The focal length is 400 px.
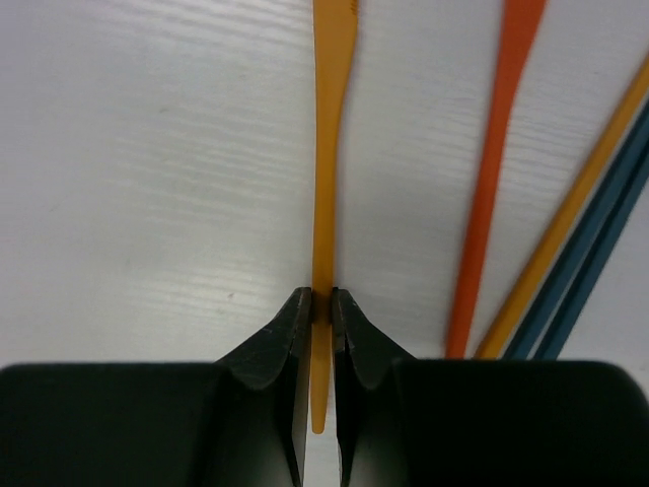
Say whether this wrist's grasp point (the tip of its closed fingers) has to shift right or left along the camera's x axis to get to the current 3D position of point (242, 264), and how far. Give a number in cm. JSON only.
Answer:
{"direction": "left", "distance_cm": 2.9}

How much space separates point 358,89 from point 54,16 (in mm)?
101

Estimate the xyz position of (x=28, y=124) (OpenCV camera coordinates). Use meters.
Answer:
(-0.102, -0.041, 0.138)

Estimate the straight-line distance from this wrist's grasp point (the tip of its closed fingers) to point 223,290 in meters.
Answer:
0.038

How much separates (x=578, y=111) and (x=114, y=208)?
165 millimetres

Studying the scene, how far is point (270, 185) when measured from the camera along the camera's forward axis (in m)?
0.142

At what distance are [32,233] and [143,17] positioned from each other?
8.9 cm

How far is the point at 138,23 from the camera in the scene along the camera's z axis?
12.8 cm

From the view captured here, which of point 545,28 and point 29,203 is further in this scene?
point 29,203

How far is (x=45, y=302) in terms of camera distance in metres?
0.158

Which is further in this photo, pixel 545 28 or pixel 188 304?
pixel 188 304

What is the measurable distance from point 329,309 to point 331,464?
7.8cm

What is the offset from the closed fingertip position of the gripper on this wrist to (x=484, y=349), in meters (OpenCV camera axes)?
(0.064, 0.021, 0.007)

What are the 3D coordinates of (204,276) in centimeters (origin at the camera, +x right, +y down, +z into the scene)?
(-4.4, 1.3, 15.2)

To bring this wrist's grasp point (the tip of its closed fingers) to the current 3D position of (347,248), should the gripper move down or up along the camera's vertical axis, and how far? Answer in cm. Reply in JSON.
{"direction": "up", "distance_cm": 1.8}

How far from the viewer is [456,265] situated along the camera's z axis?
14.8cm

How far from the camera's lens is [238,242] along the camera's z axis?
0.486 ft

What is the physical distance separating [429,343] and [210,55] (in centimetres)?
13.2

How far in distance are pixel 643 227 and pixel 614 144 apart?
0.034 meters

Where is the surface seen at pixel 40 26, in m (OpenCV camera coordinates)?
(-0.092, -0.070, 0.129)

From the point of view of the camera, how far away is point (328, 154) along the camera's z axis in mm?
136

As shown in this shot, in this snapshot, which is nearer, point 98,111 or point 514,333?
point 98,111

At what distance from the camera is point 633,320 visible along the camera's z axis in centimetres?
15.3

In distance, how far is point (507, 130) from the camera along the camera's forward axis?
0.439ft

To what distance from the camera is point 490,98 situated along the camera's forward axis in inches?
5.17
